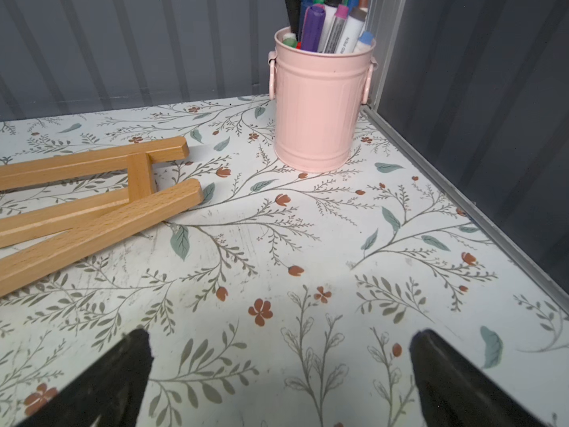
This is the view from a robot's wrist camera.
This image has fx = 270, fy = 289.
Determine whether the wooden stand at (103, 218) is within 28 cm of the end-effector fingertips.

Yes.

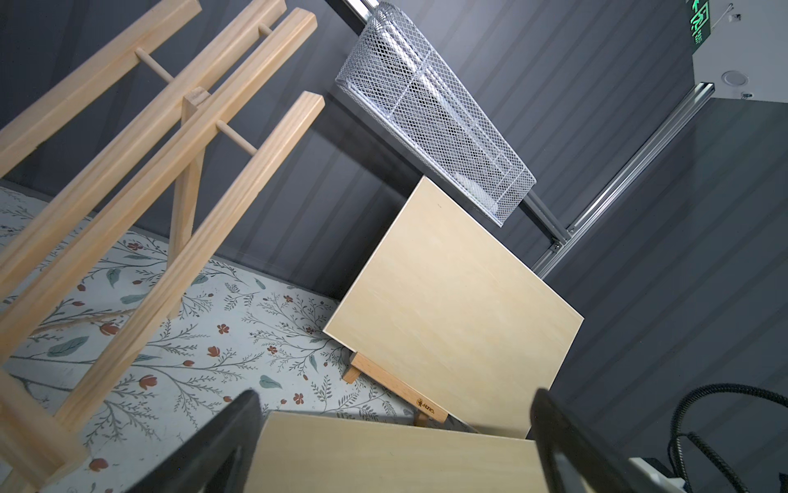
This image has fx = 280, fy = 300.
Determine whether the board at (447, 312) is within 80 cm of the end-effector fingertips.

Yes.

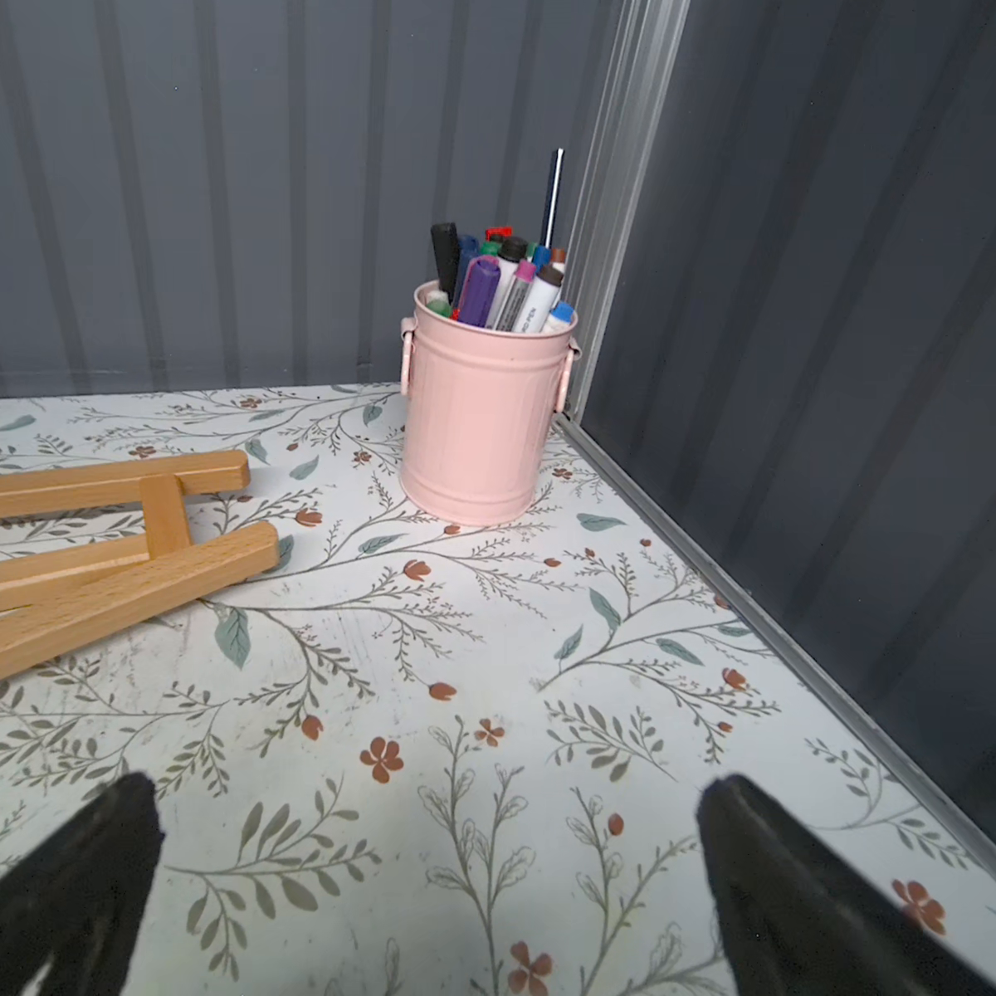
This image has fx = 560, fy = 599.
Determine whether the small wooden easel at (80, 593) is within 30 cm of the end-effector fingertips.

Yes.

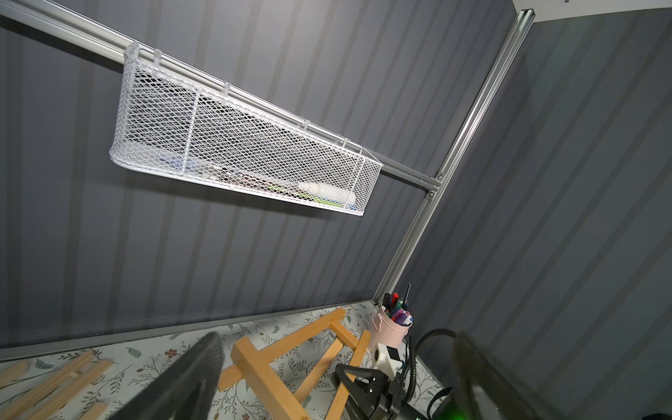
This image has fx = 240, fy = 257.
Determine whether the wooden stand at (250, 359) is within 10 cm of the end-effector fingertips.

No.

